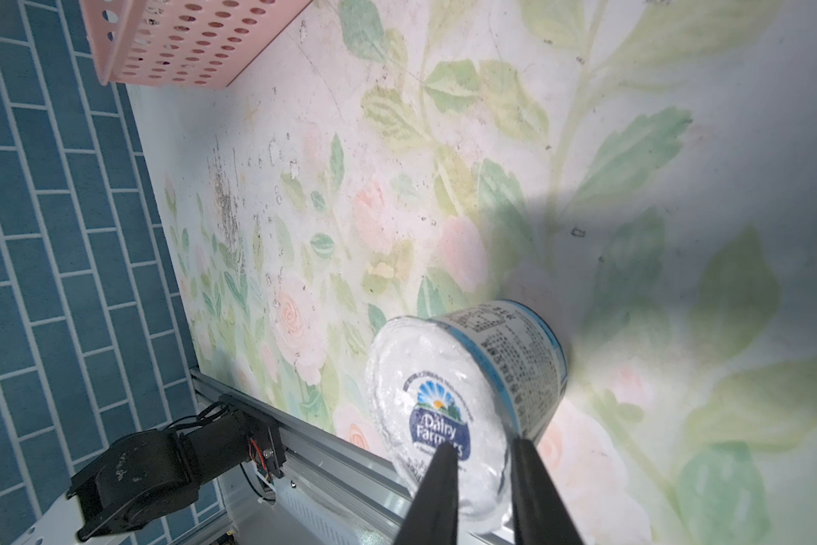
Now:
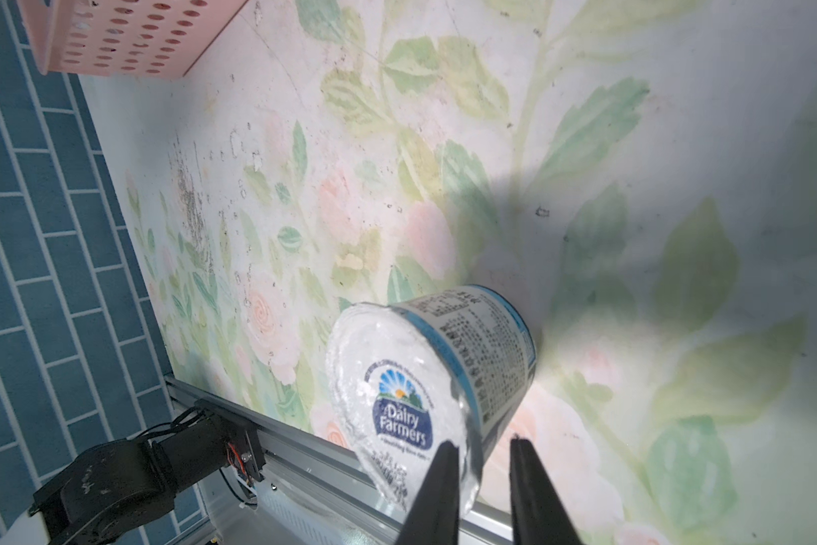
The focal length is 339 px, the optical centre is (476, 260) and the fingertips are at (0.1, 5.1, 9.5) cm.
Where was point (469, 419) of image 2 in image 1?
[509, 435]
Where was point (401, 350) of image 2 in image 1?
[443, 363]
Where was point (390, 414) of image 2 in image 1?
[427, 424]
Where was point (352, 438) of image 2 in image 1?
[388, 444]
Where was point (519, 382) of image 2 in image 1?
[553, 398]
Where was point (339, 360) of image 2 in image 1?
[378, 369]
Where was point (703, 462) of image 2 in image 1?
[736, 489]
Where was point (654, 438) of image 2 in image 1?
[685, 461]
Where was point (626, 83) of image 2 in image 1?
[669, 112]
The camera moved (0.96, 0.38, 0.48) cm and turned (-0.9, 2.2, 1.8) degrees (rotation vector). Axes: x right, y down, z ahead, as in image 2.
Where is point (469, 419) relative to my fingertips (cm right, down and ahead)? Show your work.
Match in image 1: (509, 435)
Lens distortion: small
With the camera's turn undone = (509, 435) rotated by (0.9, -2.2, -1.8) degrees = (501, 427)
Shift in x = 501 - 469 = 32 px
Pixels from centre = 501 - 476 = 25 px
Depth = (focal length * move right - pixels from centre * move ahead) / shift = (339 * 0.96 - 25 * 0.48) / 32 = (325.44 - 12) / 32 = 313.44 / 32 = 9.8 cm
Right of the camera ≈ -0.2 cm
Down from the camera ≈ 4.3 cm
From the fingertips = (right, down, depth) - fingertips = (-0.2, 4.3, 9.8) - (0.1, 5.1, 9.5) = (-0.3, -0.8, 0.3) cm
Would the fingertips close on that exact spot? maybe
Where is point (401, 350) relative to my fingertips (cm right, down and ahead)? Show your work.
Match in image 1: (443, 363)
Lens distortion: small
With the camera's turn undone = (443, 363) rotated by (0.9, -2.2, -1.8) degrees = (433, 359)
Shift in x = 433 - 401 = 32 px
Pixels from centre = 433 - 476 = -43 px
Depth = (focal length * move right - pixels from centre * move ahead) / shift = (339 * 0.96 - (-43) * 0.48) / 32 = (325.44 - (-20.64)) / 32 = 346.08 / 32 = 10.8 cm
Right of the camera ≈ -2.4 cm
Down from the camera ≈ 2.7 cm
From the fingertips = (right, down, depth) - fingertips = (-2.4, 2.7, 10.8) - (0.1, 5.1, 9.5) = (-2.5, -2.4, 1.3) cm
Would the fingertips close on that exact spot? no
